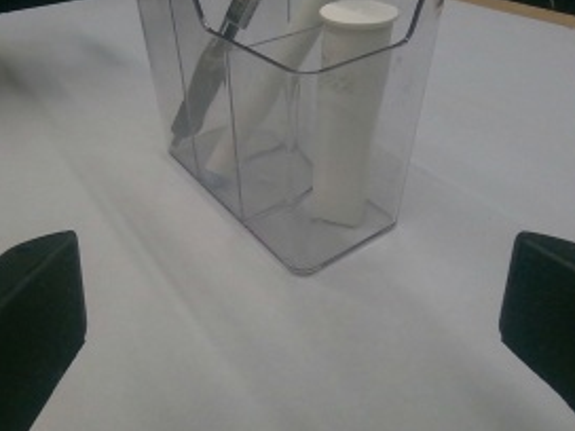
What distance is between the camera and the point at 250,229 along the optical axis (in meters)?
0.209

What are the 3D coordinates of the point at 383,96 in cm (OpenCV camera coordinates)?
(3.2, -4.1, 16.0)

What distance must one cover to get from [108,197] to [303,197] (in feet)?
0.376

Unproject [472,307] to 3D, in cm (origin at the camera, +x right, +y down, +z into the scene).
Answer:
(6.9, 3.5, 18.1)

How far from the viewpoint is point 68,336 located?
74mm

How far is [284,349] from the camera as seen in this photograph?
0.537ft

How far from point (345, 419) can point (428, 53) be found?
0.125m

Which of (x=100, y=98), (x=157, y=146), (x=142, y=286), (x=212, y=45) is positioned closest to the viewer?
(x=212, y=45)

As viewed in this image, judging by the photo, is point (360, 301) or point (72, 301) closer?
point (72, 301)

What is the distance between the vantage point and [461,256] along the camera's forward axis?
0.663 feet

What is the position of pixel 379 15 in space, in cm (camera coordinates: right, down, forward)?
(3.2, -7.0, 16.5)

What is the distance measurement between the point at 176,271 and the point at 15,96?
0.749 feet

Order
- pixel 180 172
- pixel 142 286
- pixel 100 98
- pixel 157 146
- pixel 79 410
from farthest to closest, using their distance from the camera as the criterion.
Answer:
pixel 100 98 > pixel 157 146 > pixel 180 172 > pixel 142 286 > pixel 79 410

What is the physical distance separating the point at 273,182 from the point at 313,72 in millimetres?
49

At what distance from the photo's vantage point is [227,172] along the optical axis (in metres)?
0.203

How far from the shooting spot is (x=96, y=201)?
0.225m

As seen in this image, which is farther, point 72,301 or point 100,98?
point 100,98

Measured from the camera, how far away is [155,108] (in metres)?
0.303

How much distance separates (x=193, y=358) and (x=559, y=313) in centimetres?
11.6

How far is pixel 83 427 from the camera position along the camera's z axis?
0.138 m

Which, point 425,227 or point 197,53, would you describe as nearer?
point 197,53

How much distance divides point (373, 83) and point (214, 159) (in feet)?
0.276

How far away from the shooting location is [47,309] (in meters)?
0.068
